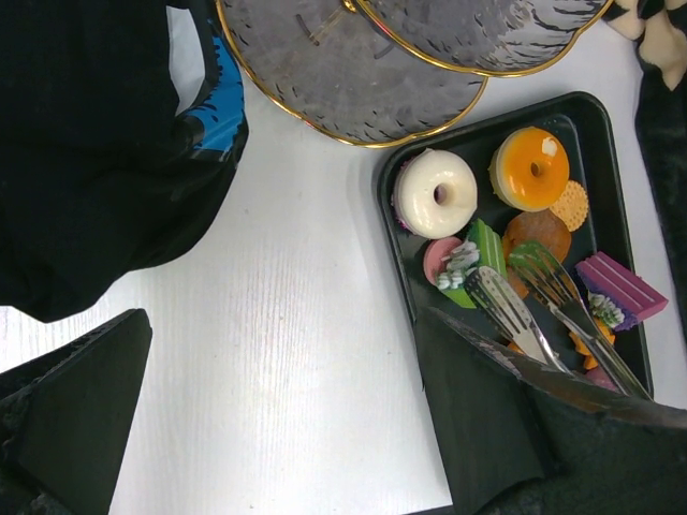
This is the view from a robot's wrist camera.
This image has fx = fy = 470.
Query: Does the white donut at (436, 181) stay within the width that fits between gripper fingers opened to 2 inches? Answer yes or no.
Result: no
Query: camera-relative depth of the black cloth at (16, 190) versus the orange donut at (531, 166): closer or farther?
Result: closer
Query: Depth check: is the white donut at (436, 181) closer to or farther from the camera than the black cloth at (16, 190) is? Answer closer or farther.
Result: farther
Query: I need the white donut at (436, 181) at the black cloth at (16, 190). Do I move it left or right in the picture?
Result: left
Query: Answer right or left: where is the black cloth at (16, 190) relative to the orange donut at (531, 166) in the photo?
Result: left
